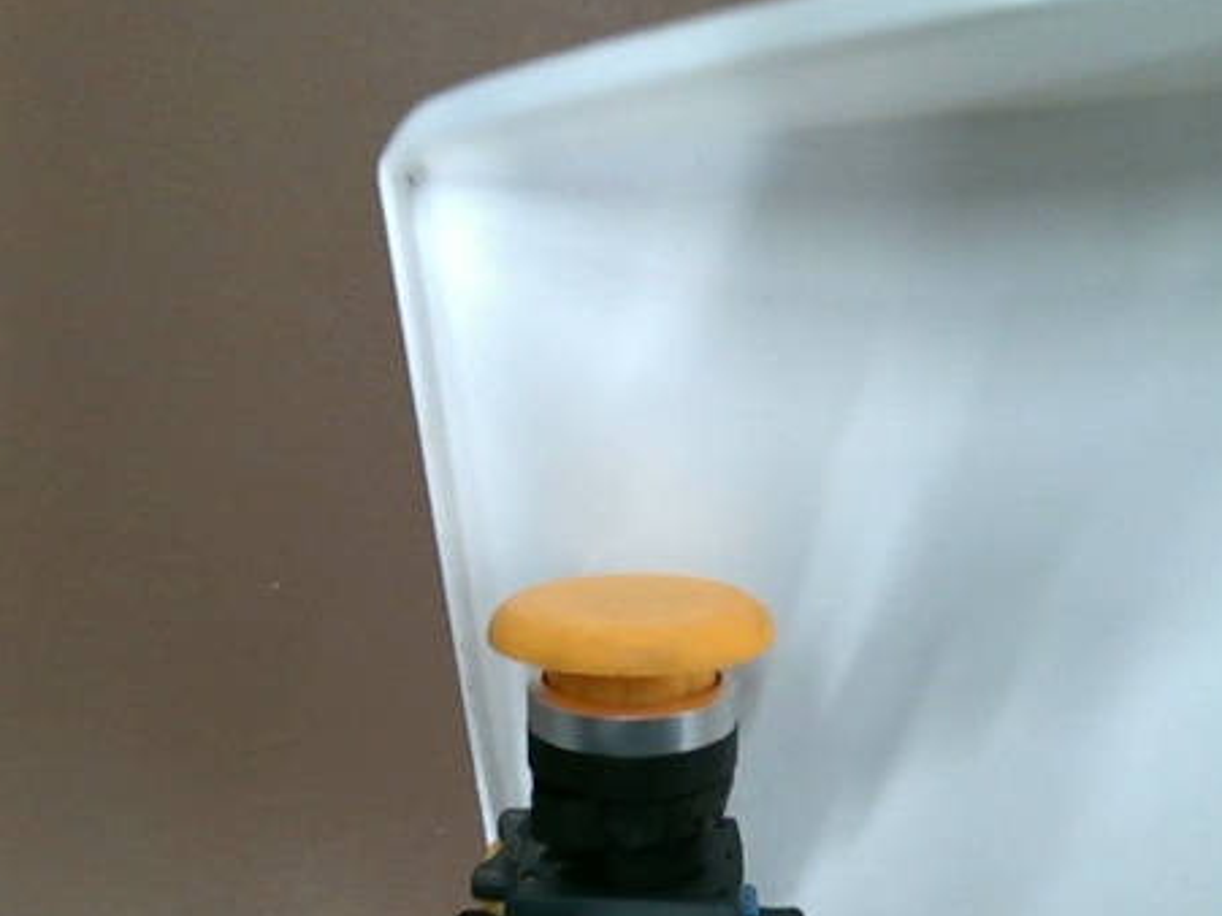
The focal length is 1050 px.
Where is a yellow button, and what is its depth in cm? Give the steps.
Location: (616, 638)
Endpoints: (491, 642), (770, 642)
Span in pixels = 770 - 491 = 279 px
Physical span: about 3.9 cm
Distance = focal length * physical span / span in pixels = 1050 * 3.9 / 279 = 14.7 cm
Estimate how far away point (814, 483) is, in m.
0.24
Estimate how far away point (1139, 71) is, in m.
0.20
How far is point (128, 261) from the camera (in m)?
0.35
